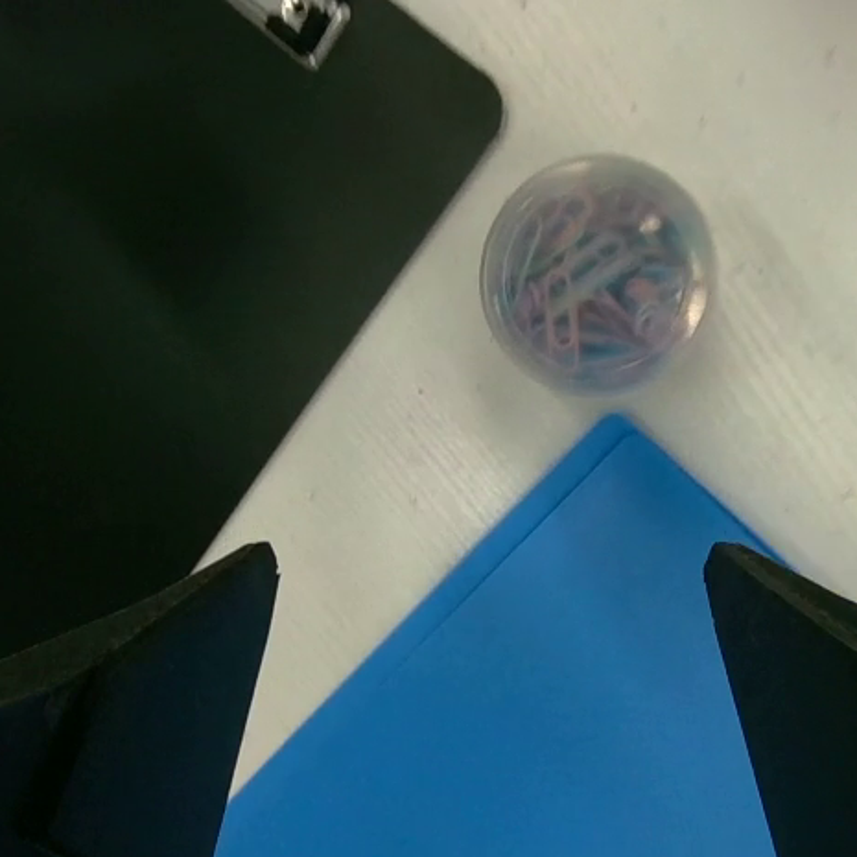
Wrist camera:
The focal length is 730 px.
Q: Laying a cloth over one half of the frame, left or right, which half leaves the part of the black clipboard near 164,216 covered?
A: Left.
Q: If you pull the black clipboard near 164,216 toward the centre of the photo, on which side of it are you, left or right?
A: Right.
